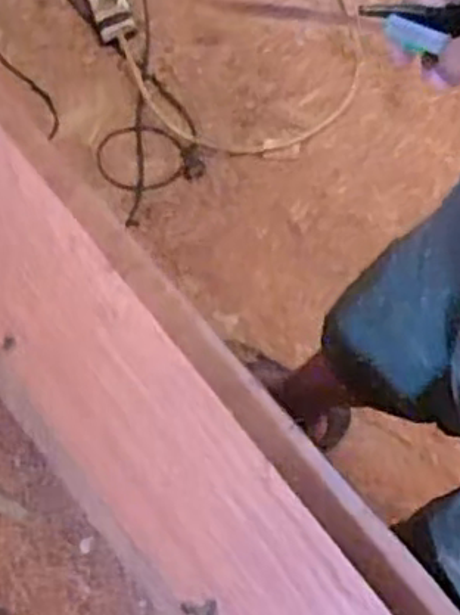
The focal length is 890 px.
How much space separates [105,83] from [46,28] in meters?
0.185

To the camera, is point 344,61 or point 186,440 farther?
point 344,61

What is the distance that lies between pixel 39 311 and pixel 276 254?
943 mm

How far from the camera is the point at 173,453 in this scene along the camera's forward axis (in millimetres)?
637

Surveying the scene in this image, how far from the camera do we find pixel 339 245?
5.215ft

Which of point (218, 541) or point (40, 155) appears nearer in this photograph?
point (218, 541)

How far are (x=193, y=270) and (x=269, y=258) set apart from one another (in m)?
0.134

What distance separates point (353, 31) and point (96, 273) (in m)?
1.173

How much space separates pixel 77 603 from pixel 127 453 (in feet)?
0.444

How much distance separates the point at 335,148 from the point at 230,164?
0.619ft

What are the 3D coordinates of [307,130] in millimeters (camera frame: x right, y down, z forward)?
(136, -312, 1609)

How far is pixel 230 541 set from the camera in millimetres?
616

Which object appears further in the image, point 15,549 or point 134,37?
point 134,37

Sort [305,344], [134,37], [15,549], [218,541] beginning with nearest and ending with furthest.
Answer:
[218,541] < [15,549] < [305,344] < [134,37]

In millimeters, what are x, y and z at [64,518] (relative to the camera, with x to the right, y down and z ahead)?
(-135, 171, 711)

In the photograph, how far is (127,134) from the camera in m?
1.639

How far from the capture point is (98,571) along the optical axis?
698 mm

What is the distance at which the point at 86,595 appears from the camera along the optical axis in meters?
0.682

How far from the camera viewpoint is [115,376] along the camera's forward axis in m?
0.651

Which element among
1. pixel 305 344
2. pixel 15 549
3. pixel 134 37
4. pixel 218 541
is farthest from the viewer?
pixel 134 37

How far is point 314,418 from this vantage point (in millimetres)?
1423

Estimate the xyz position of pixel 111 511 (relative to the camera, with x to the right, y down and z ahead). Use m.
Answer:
(-0.086, 0.146, 0.631)

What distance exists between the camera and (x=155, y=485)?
2.077 ft
